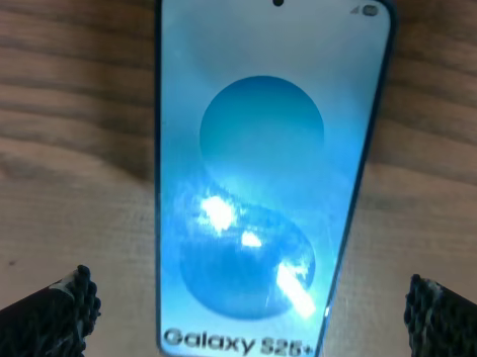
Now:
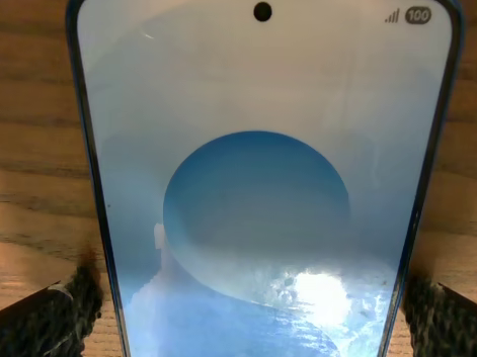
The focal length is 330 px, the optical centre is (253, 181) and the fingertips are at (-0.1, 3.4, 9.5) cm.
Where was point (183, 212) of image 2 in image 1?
[214, 129]
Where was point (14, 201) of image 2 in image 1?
[93, 121]
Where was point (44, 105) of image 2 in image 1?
[125, 52]
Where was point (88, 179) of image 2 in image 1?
[149, 106]
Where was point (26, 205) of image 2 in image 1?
[101, 124]
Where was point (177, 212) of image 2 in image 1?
[209, 133]
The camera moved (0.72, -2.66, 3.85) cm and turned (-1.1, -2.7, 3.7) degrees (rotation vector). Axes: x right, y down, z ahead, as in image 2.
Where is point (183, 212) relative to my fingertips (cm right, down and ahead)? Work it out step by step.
In image 1: (214, 129)
Lens distortion: small
With the camera's turn undone = (214, 129) rotated by (1.1, 2.7, -3.7) degrees = (226, 125)
Parallax in y = 125 − 212 = -87 px
Pixels from centre = 125 − 181 = -56 px
Depth = (focal length × move down − pixels from centre × move ahead) ÷ parallax = (330 × (-2.66) − (-56) × 3.85) ÷ (-87) = (-877.8 − (-215.6)) ÷ (-87) = -662.2 ÷ (-87) = 7.6 cm
Right of the camera = (x − centre x) × depth ÷ focal length = (183 − 253) × 7.6 ÷ 330 = -1.6 cm
Down from the camera = (y − centre y) × depth ÷ focal length = (212 − 181) × 7.6 ÷ 330 = 0.7 cm
Offset = (right, down, depth) − fingertips = (-1.6, 0.7, 7.6) − (-0.1, 3.4, 9.5) = (-1.5, -2.7, -1.9) cm
Between the fingers? no
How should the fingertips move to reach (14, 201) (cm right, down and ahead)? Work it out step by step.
In image 1: (93, 121)
Lens distortion: small
With the camera's turn undone = (93, 121) rotated by (1.1, 2.7, -3.7) degrees = (108, 126)
Parallax in x = 108 − 14 = 94 px
Pixels from centre = 108 − 253 = -145 px
Depth = (focal length × move right − pixels from centre × move ahead) ÷ parallax = (330 × 0.72 − (-145) × 3.85) ÷ 94 = (237.6 − (-558.25)) ÷ 94 = 795.85 ÷ 94 = 8.5 cm
Right of the camera = (x − centre x) × depth ÷ focal length = (14 − 253) × 8.5 ÷ 330 = -6.2 cm
Down from the camera = (y − centre y) × depth ÷ focal length = (201 − 181) × 8.5 ÷ 330 = 0.5 cm
Offset = (right, down, depth) − fingertips = (-6.2, 0.5, 8.5) − (-0.1, 3.4, 9.5) = (-6.1, -2.9, -1.0) cm
Between the fingers? no
